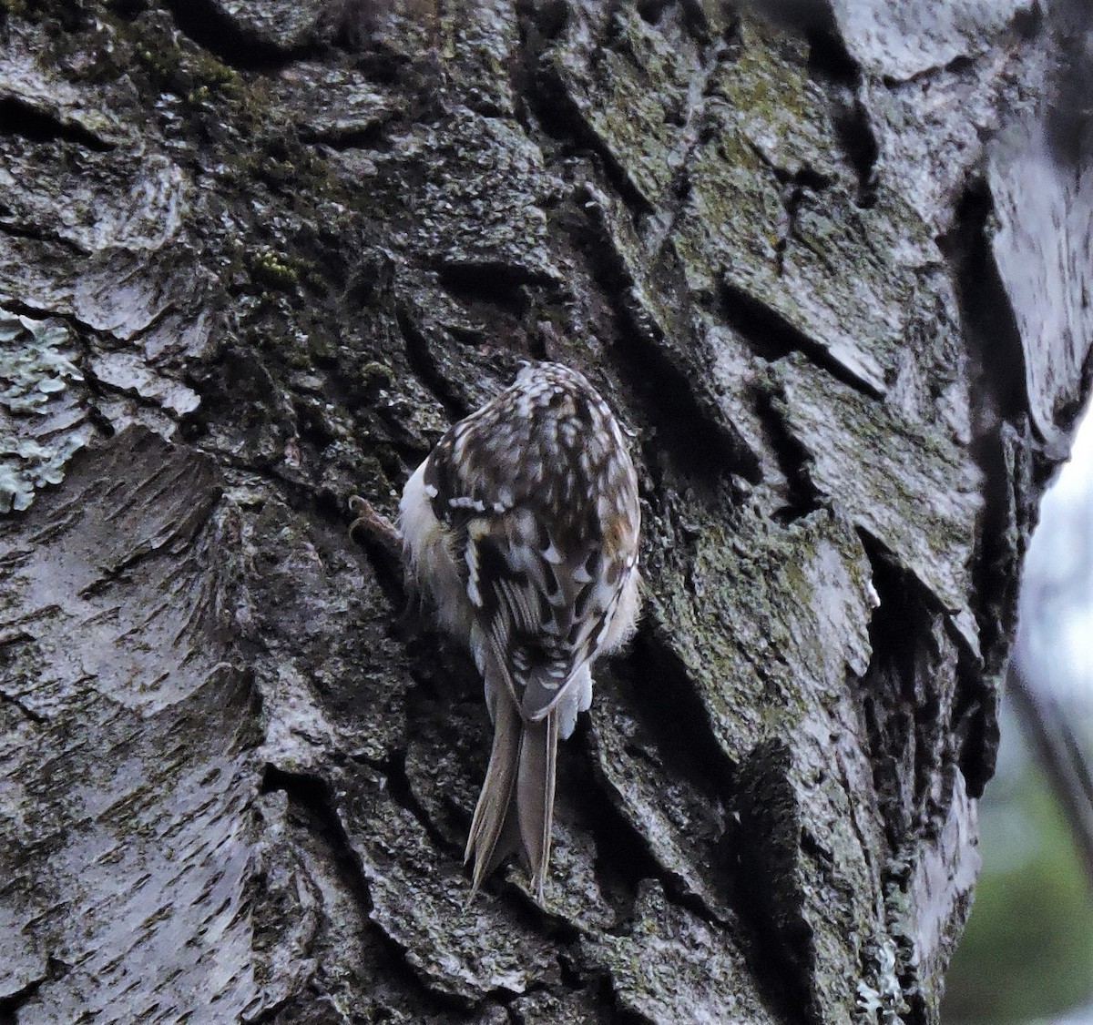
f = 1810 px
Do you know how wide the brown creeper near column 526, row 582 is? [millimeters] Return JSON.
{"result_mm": 46}

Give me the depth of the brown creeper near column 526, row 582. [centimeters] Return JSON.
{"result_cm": 37.5}

